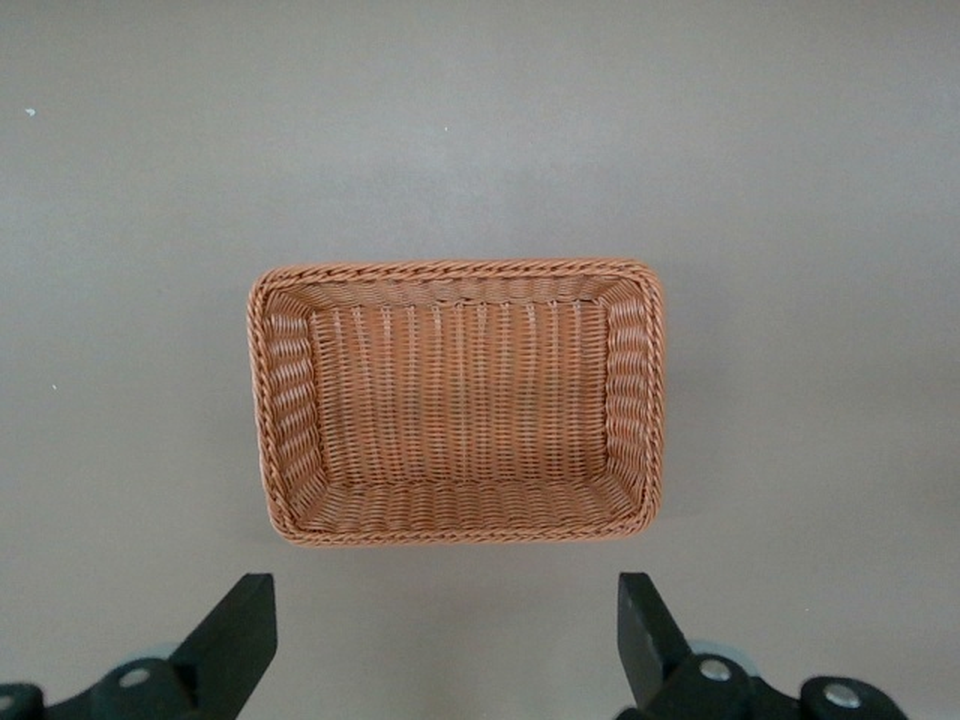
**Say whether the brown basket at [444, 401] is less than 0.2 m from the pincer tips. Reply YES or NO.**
NO.

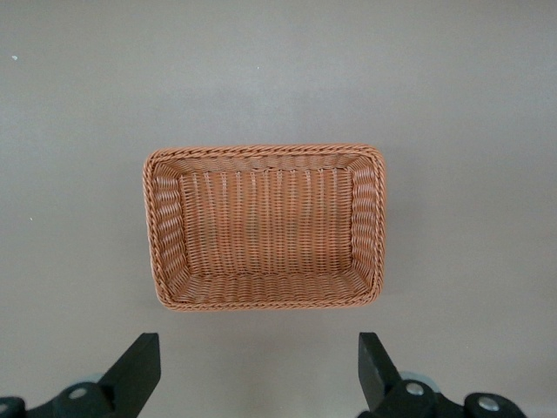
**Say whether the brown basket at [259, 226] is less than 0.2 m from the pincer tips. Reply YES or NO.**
NO.

